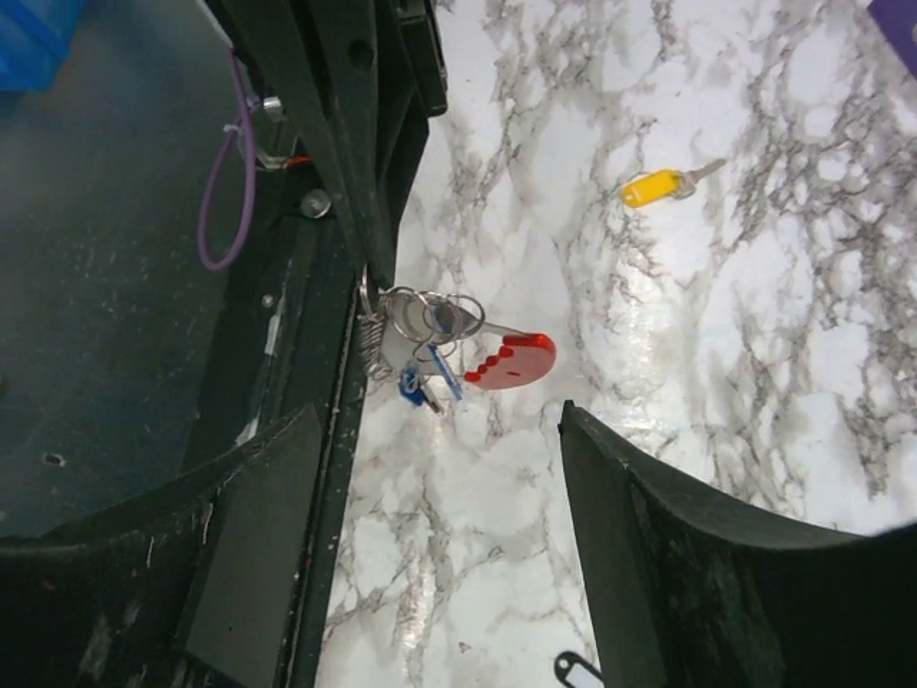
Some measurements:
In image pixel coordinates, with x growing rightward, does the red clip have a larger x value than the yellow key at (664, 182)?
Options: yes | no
no
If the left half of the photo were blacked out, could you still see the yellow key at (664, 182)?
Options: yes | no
yes
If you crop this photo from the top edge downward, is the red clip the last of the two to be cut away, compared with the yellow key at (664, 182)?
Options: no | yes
yes
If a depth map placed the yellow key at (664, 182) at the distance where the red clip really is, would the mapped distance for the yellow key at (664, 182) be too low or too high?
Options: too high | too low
too low
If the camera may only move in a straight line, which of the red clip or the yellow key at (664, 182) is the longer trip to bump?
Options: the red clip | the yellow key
the yellow key
